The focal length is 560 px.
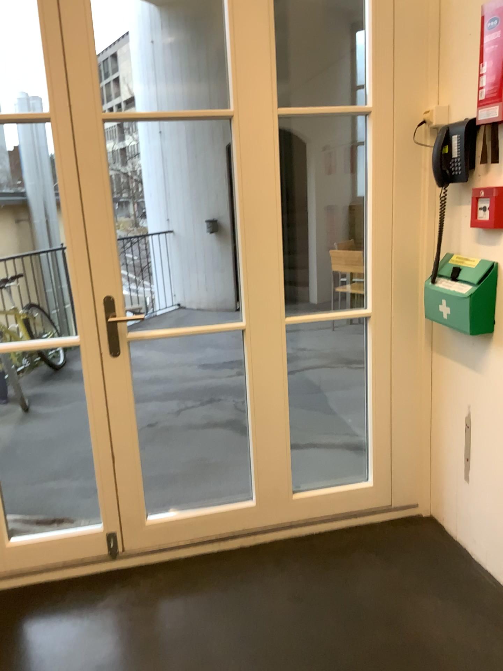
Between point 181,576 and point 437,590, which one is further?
point 181,576

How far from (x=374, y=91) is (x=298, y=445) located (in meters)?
1.97

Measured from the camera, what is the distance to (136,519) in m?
2.25

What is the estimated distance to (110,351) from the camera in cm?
210

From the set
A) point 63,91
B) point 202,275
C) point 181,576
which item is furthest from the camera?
point 202,275

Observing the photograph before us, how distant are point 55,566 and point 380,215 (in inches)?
74.6

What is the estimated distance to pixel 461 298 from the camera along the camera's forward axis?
6.39 ft

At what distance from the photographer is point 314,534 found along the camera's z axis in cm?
241

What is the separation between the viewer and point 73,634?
6.27 feet

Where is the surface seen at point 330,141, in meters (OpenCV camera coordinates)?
(0.47, -1.11, 3.33)

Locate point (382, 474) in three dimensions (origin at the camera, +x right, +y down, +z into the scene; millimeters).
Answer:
(582, 644, 2467)

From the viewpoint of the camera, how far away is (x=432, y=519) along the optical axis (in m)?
2.48

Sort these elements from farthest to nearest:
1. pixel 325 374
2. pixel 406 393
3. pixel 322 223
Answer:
pixel 325 374, pixel 322 223, pixel 406 393

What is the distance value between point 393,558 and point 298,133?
2.92 metres

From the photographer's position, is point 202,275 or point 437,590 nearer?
point 437,590

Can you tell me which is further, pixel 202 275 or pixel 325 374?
pixel 202 275

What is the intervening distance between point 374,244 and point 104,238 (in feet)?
3.40

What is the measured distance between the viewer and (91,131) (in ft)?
6.30

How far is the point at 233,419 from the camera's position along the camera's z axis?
3.70 metres

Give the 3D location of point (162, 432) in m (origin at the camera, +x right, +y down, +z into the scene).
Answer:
(-0.55, 0.66, 3.53)

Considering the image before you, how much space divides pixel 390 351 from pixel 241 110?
1.12 meters

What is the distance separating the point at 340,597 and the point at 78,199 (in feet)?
5.57

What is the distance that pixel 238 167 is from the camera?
6.83 feet
